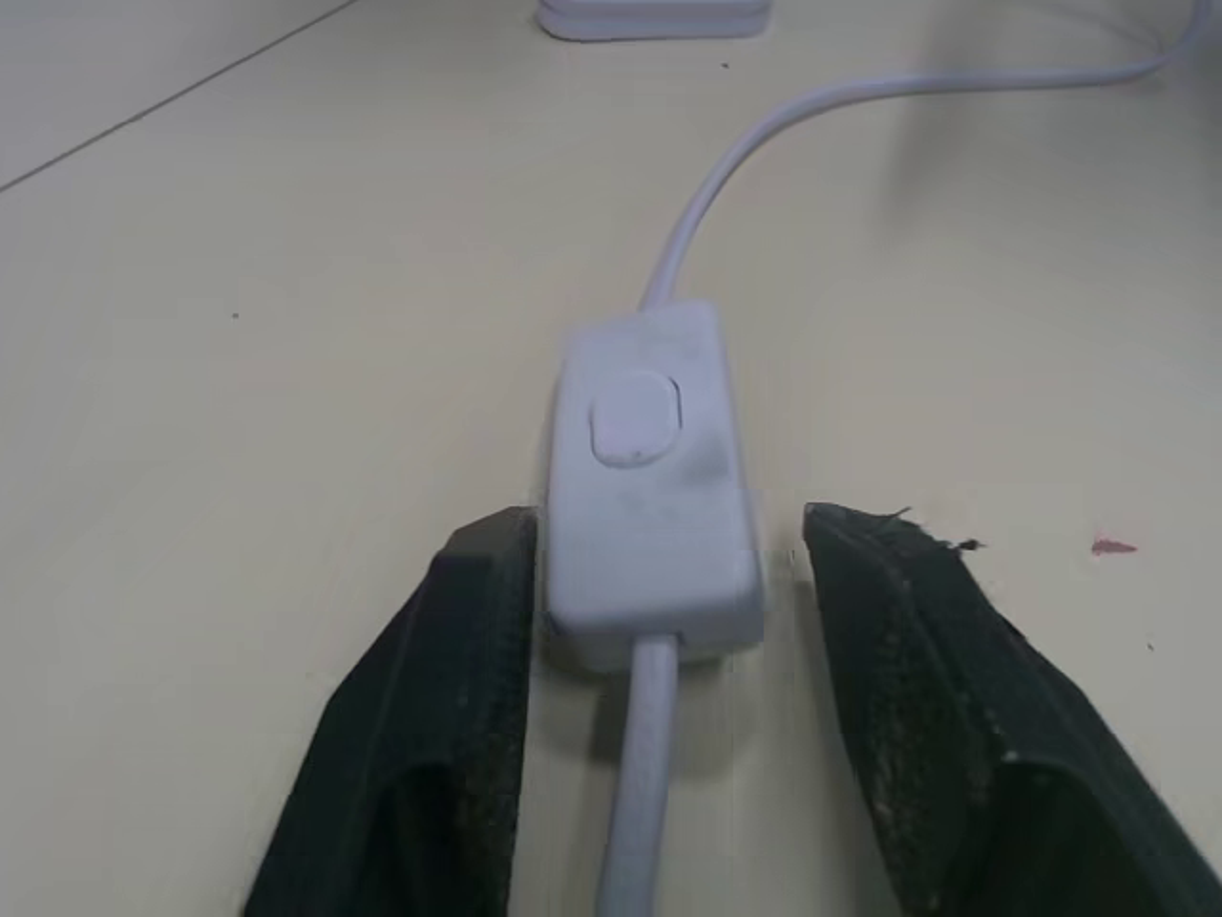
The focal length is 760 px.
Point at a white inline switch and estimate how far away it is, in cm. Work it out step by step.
Position in the image: (652, 526)
Edges: (549, 500), (742, 472)
Apparent size = √((742 − 549)² + (500 − 472)²) = 195 px
Physical size ≈ 2.5 cm
Distance from the camera = focal length × physical size / apparent size = 760 × 2.5 / 195 = 9.7 cm
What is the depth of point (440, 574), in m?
0.08
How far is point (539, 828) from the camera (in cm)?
8.5
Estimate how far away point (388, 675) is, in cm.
6.9
